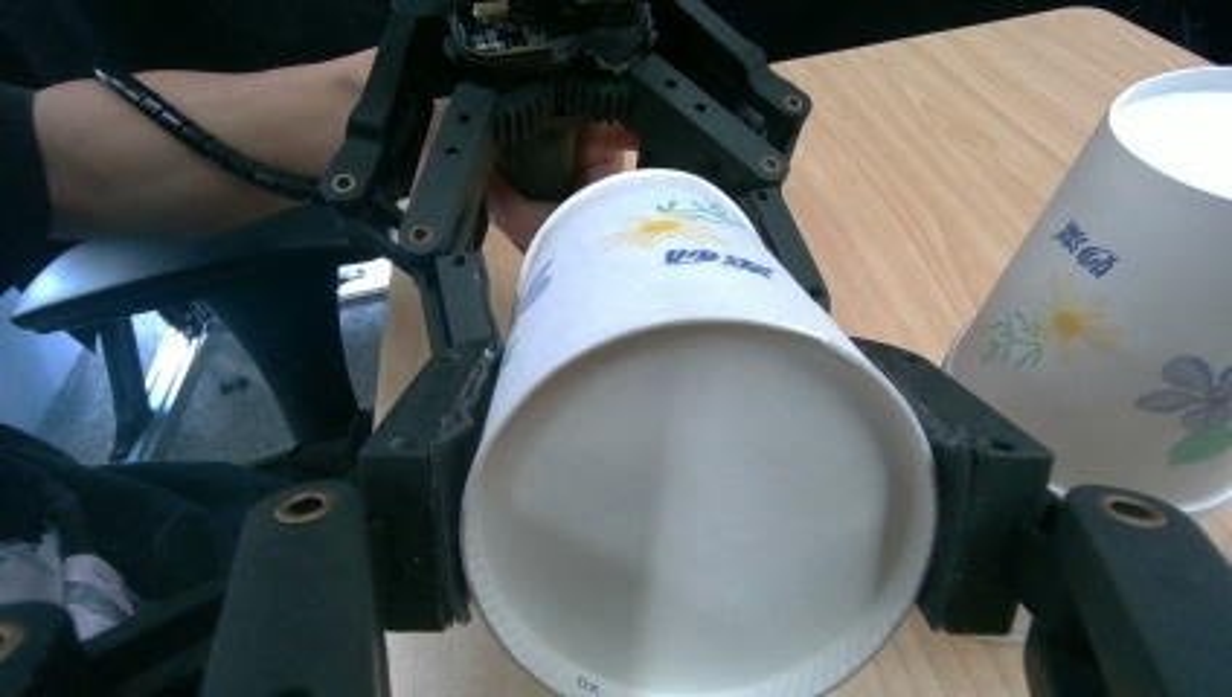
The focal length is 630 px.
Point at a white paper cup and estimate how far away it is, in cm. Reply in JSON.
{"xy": [698, 503], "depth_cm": 7.5}
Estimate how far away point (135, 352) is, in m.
1.198
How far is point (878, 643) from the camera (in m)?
0.076
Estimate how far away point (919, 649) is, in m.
0.223
